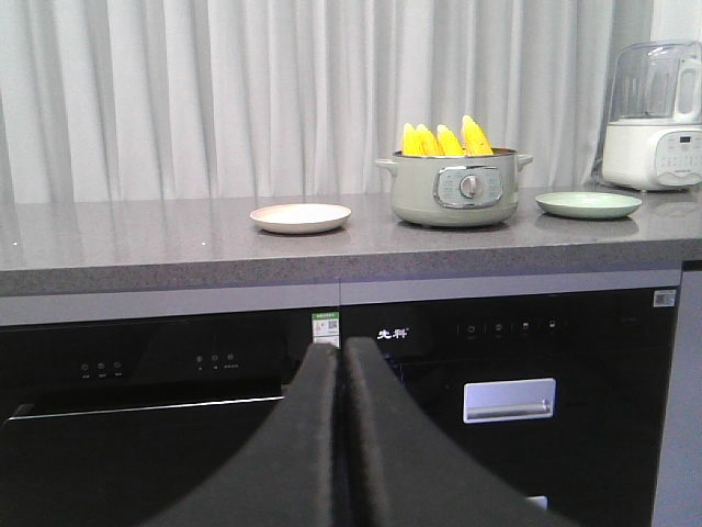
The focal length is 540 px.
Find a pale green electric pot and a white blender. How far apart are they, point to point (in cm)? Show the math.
Pale green electric pot: at (455, 190), depth ≈ 95.0 cm
White blender: at (668, 115), depth ≈ 137.1 cm
Difference across the image ≈ 65.9 cm
Depth difference = 137.1 - 95.0 = 42.1 cm
Distance = √(difference across the image² + depth difference²) = √(65.9² + 42.1²) = 78.2 cm
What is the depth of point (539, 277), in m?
0.905
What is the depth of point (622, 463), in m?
1.014
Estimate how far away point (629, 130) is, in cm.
136.9
